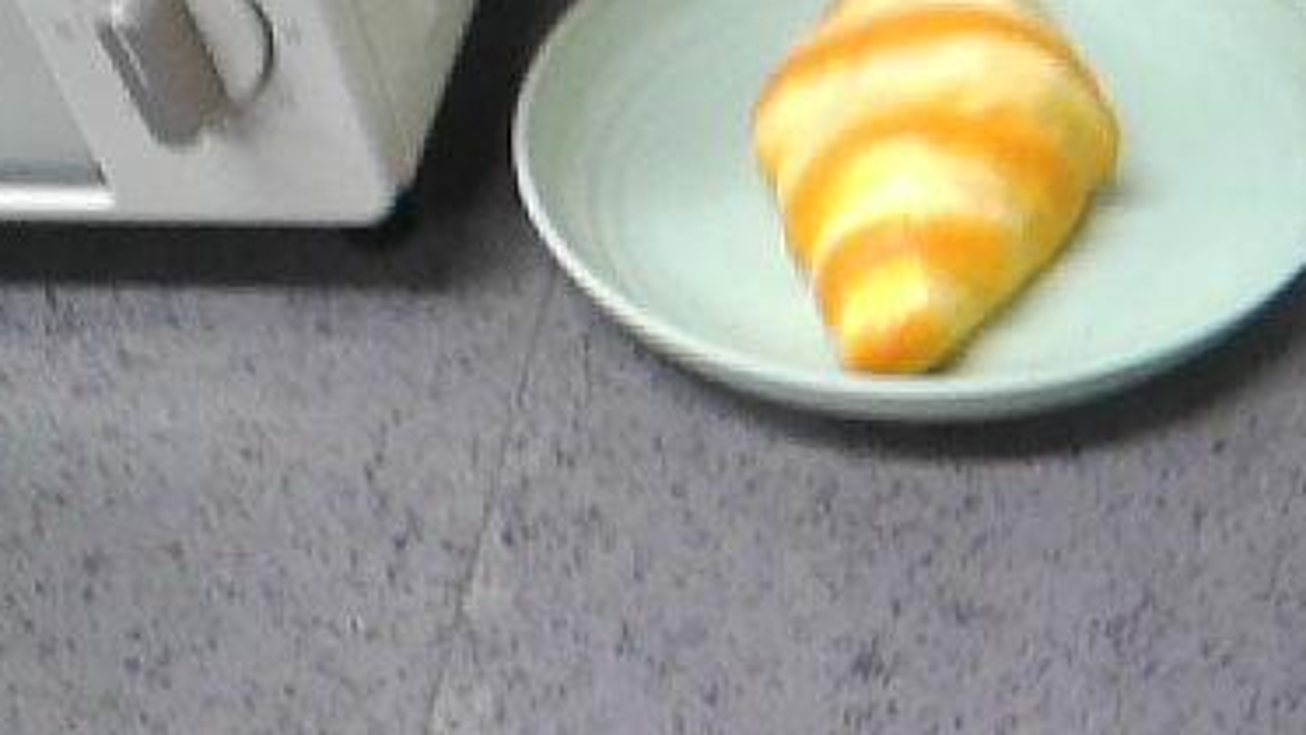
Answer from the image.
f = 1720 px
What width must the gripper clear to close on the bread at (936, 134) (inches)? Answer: 2.9 inches
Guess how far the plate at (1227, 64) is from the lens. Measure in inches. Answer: 16.9 inches
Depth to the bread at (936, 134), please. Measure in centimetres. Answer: 36.8 centimetres
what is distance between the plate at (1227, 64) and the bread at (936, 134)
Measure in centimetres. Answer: 10.2 centimetres
